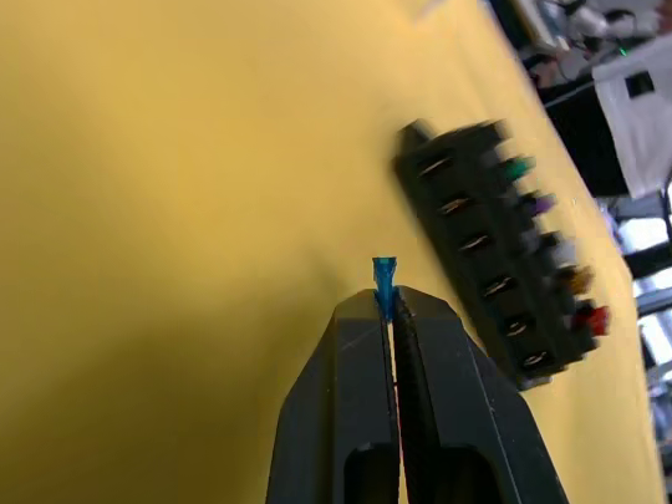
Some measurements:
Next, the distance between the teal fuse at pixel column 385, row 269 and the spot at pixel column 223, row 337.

Just about 35 millimetres.

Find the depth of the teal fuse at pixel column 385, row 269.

The teal fuse at pixel column 385, row 269 sits about 103 millimetres away.

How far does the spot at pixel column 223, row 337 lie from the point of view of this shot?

92 millimetres, roughly.

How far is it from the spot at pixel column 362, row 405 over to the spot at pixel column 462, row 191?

Just about 124 millimetres.

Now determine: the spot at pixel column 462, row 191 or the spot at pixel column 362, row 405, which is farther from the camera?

The spot at pixel column 462, row 191 lies farther out.

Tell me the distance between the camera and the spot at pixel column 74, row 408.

69 millimetres.

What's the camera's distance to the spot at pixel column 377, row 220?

The spot at pixel column 377, row 220 sits about 163 millimetres away.

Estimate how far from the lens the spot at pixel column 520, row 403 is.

Maybe 66 millimetres.

